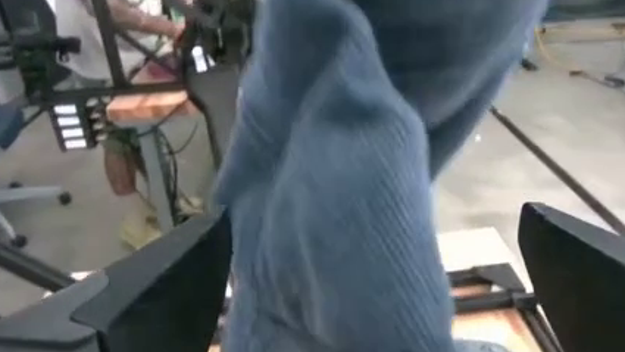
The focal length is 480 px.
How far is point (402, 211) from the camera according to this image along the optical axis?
7.9 cm

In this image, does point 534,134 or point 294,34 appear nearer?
point 294,34

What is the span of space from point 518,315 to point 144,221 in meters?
2.000

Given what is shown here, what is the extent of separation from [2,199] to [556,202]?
3052 millimetres

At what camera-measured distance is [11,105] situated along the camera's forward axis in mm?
2586

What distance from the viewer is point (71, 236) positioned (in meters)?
2.492

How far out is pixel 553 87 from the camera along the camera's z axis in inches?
158.40

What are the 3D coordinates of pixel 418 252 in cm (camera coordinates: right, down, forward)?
(1.7, 1.2, 7.8)

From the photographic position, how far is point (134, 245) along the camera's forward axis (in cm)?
231.7

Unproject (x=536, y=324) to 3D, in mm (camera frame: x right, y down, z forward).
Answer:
(303, 201, 640)

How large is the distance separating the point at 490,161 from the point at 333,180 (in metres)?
3.179

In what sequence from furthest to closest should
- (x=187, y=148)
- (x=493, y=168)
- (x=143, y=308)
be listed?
(x=493, y=168) > (x=187, y=148) > (x=143, y=308)

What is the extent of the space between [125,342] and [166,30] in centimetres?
183.4

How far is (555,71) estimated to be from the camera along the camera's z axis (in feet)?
14.286

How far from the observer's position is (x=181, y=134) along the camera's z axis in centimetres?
257.5

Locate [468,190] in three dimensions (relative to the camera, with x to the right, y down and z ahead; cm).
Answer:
(91.2, 8.5, 275.2)

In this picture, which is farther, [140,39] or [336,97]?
[140,39]

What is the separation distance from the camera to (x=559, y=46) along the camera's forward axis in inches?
198.37

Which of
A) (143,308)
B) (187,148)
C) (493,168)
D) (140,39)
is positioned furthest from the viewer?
(493,168)

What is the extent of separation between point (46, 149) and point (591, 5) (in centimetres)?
561.0

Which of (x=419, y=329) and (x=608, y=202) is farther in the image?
(x=608, y=202)

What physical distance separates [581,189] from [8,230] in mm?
3077

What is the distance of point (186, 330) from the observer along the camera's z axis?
0.273 feet
